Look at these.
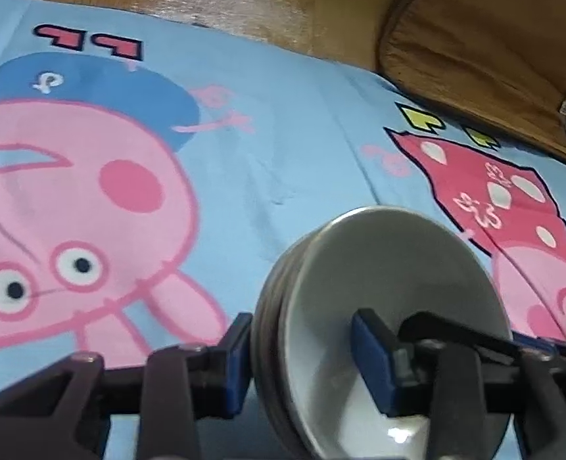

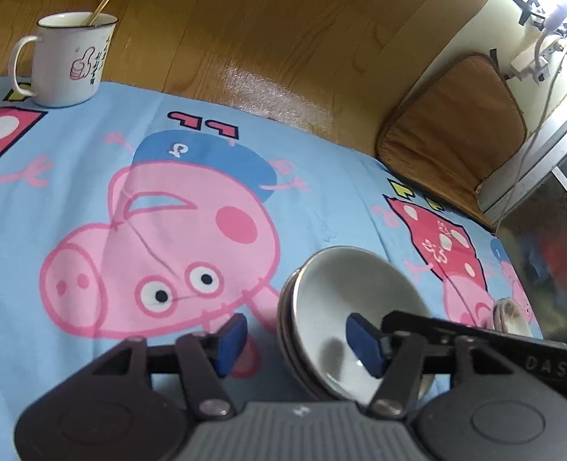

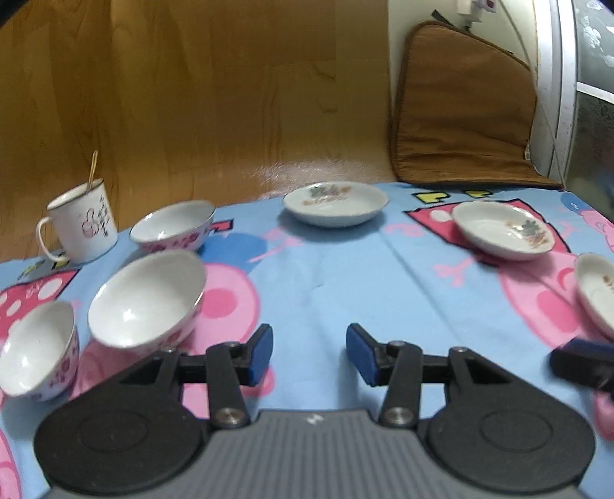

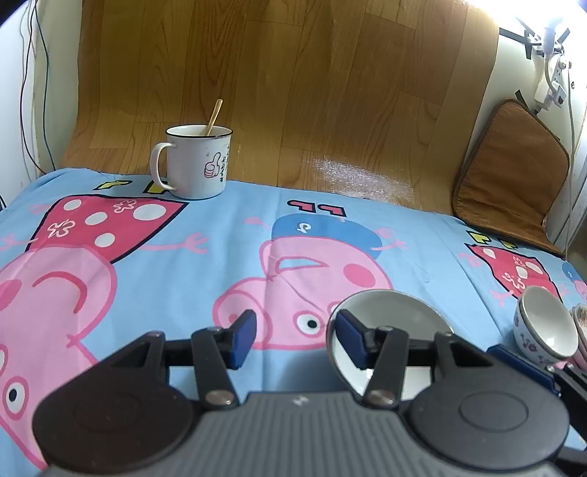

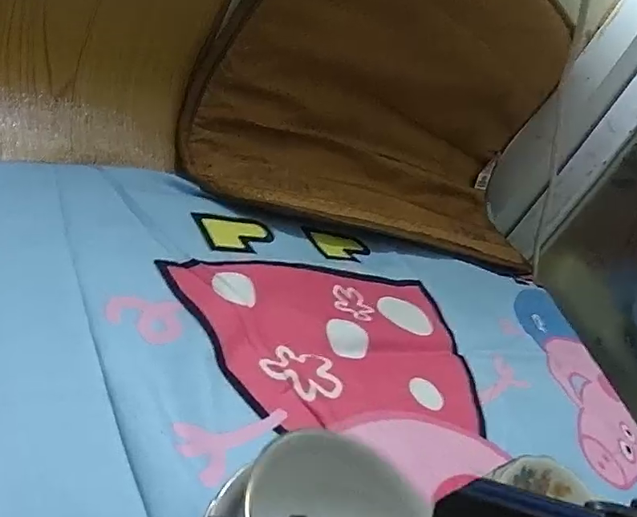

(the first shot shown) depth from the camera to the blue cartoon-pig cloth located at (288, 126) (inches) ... 13
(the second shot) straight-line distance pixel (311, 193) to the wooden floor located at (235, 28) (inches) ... 10
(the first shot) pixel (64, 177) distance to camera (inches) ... 8
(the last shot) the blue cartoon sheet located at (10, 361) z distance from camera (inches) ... 9
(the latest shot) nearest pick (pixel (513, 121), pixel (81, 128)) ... pixel (81, 128)
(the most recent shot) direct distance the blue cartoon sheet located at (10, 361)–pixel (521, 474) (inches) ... 10
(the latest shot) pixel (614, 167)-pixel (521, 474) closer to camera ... pixel (521, 474)
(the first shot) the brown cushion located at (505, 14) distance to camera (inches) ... 20
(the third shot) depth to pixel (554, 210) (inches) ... 12
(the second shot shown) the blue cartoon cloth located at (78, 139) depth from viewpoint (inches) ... 8
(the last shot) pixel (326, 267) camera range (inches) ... 16
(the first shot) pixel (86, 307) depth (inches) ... 7
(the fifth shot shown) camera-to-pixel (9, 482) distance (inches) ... 7
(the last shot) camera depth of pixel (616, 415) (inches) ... 18
